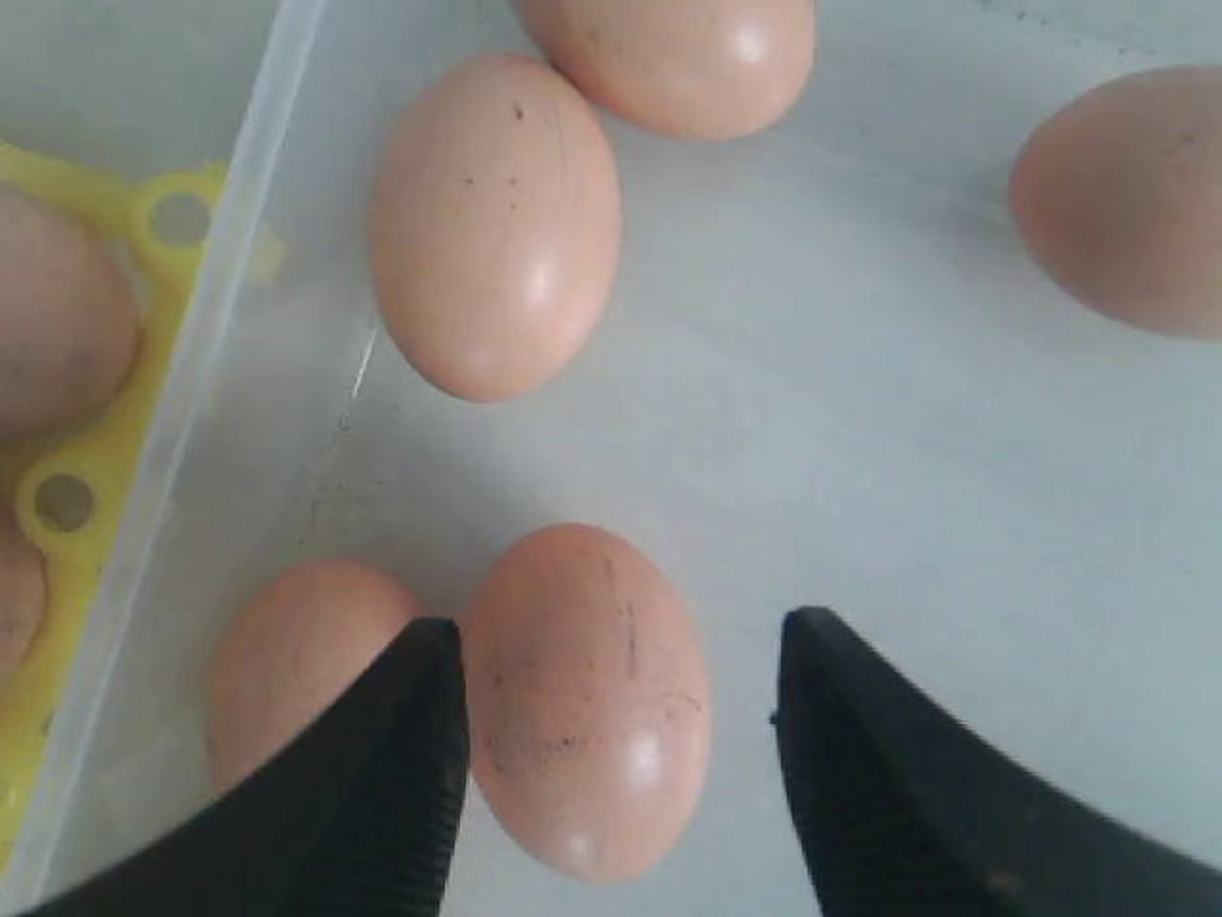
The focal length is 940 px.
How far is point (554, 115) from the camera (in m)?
0.15
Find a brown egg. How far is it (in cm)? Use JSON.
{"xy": [587, 682], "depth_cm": 14.7}
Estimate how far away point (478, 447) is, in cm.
19.3
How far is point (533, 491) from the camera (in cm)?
19.3
